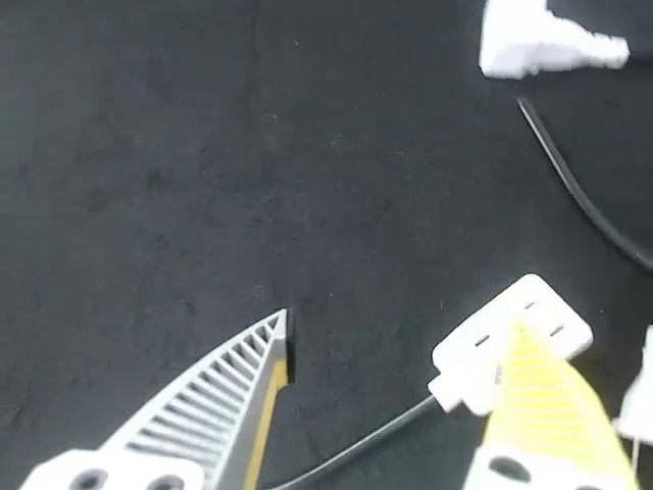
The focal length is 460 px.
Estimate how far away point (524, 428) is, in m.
0.079
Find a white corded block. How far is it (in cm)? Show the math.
Pixel: (524, 40)
Edge pixels: (481, 39), (624, 39)
Size in pixels = 624 - 481 = 143 px
Physical size: about 6.1 cm
Distance = focal length * physical size / size in pixels = 460 * 6.1 / 143 = 19.6 cm
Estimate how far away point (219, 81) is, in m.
0.248
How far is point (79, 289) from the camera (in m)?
0.230
